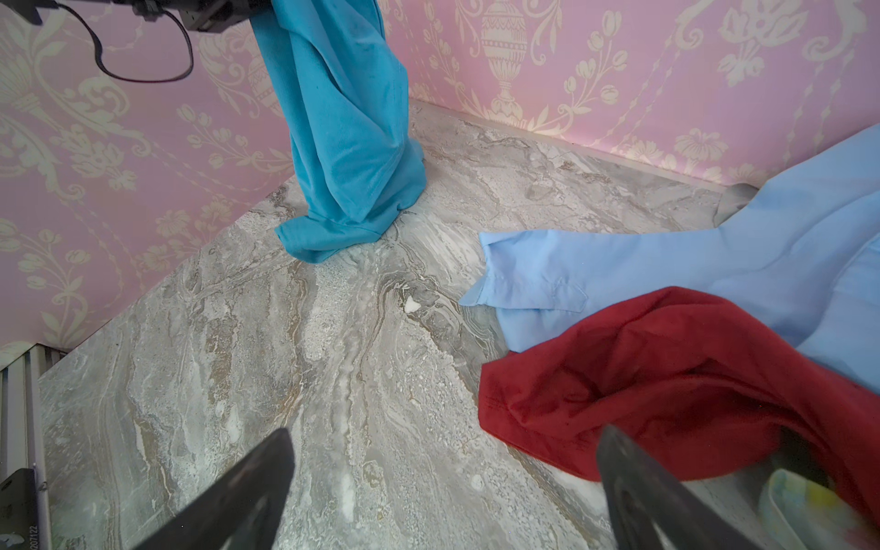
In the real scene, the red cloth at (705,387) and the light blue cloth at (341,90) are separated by 387 mm, point to point.
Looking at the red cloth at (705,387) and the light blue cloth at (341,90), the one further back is the light blue cloth.
